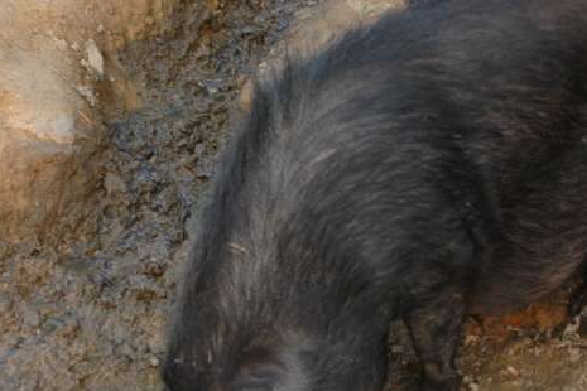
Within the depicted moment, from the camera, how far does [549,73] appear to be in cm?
378

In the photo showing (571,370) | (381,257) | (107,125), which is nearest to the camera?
(381,257)

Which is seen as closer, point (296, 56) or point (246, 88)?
point (296, 56)

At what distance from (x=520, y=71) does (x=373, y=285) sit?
0.98 meters

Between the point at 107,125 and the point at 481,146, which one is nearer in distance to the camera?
the point at 481,146

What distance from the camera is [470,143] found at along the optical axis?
369cm

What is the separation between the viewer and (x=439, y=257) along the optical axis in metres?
3.62

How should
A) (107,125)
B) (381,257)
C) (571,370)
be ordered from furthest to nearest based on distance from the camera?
(107,125) > (571,370) > (381,257)

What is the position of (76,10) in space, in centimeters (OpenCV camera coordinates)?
(-115, -98, 524)

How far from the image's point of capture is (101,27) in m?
5.31

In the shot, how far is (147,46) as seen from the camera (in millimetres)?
5459

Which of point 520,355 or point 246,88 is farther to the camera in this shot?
point 246,88

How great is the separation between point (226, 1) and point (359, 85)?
2469 mm

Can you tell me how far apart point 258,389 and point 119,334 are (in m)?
1.16

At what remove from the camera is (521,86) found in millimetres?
3731

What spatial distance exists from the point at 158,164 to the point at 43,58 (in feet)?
2.56

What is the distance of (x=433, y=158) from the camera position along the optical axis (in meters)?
3.58

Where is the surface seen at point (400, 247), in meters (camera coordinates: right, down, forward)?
(0.37, 0.19, 3.50)

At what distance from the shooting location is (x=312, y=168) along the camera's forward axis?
3427 millimetres

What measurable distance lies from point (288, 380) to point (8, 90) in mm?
2239

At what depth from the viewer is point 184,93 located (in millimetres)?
5387

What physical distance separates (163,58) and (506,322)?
7.69ft

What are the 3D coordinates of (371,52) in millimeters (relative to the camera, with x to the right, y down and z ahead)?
(284, -524, 3692)
